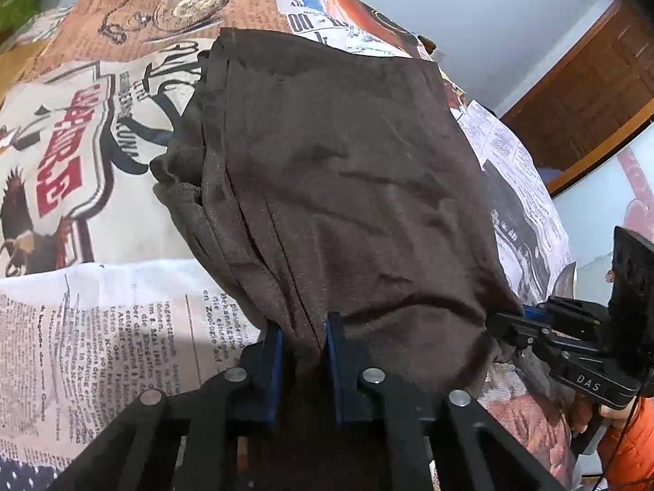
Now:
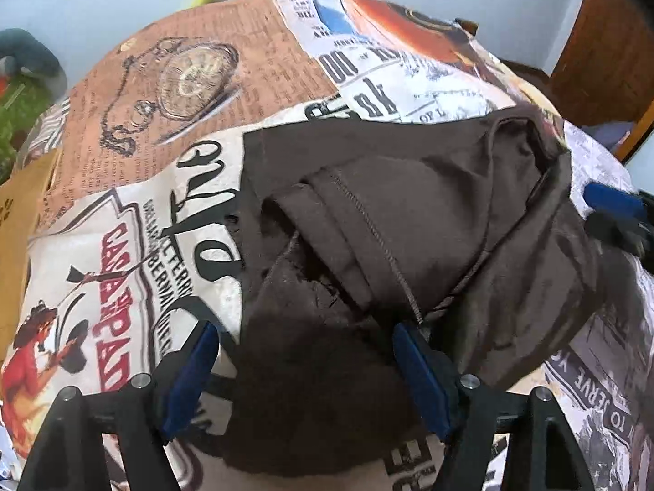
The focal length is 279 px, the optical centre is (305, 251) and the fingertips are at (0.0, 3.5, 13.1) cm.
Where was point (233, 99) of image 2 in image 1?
[214, 25]
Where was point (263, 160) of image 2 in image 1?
[232, 39]
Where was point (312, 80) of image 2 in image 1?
[277, 27]
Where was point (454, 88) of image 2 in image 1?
[379, 49]
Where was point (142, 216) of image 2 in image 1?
[117, 79]
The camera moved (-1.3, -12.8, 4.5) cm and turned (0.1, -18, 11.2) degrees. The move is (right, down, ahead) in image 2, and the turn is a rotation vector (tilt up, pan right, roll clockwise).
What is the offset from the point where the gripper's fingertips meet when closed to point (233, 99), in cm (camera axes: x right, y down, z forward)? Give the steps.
Same point in image 1: (214, 25)
Lens distortion: too large to triangulate
Depth ≈ 26.9 cm
Right of the camera ≈ -7.9 cm
Down from the camera ≈ -16.8 cm
Offset = (right, down, depth) - fingertips = (-7.9, -16.8, 26.9) - (0.0, 3.5, 13.1) = (-7.9, -20.3, 13.8) cm
Would the fingertips close on that exact spot? no
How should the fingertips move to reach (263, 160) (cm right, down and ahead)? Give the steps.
Same point in image 1: (232, 39)
Lens distortion: too large to triangulate
Depth ≈ 16.3 cm
Right of the camera ≈ -2.6 cm
Down from the camera ≈ -5.5 cm
Offset = (right, down, depth) - fingertips = (-2.6, -5.5, 16.3) - (0.0, 3.5, 13.1) = (-2.6, -9.0, 3.2) cm
Would the fingertips close on that exact spot? no
